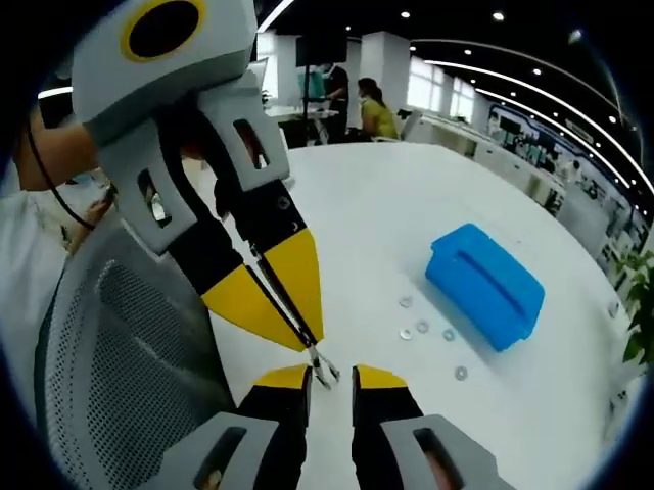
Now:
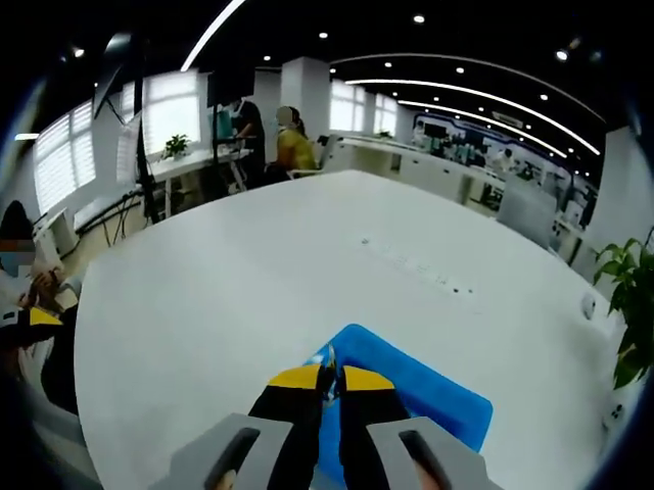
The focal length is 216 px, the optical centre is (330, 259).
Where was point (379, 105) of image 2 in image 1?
[457, 89]
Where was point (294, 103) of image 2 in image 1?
[373, 75]
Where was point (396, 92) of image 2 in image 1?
[475, 79]
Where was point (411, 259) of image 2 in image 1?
[490, 215]
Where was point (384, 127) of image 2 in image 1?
[461, 111]
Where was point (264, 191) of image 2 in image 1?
[371, 146]
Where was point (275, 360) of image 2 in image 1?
[416, 243]
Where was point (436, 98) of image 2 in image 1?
[513, 93]
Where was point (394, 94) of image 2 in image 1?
[472, 81]
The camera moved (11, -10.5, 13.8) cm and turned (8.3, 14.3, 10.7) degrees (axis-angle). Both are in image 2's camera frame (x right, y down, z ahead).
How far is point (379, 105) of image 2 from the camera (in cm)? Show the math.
In image 1: (457, 89)
Lens distortion: too large to triangulate
Depth ≈ 466.5 cm
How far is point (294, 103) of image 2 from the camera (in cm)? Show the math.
In image 1: (373, 75)
Lens distortion: too large to triangulate
Depth ≈ 290.7 cm
